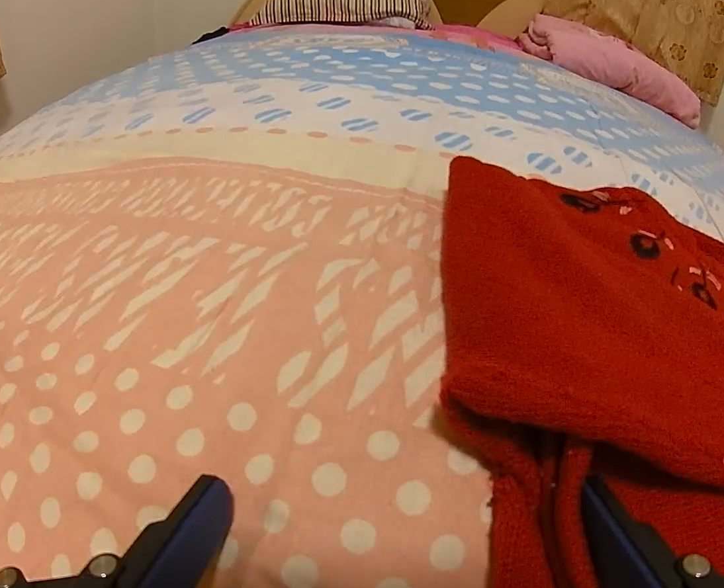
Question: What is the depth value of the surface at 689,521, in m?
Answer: Roughly 0.078 m

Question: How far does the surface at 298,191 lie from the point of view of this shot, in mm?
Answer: Roughly 223 mm

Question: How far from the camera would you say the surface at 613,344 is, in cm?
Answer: Roughly 12.1 cm

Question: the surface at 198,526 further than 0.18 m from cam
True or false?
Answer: False

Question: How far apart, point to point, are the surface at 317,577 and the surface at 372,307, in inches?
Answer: Roughly 3.9 in

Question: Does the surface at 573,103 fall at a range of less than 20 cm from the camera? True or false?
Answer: False

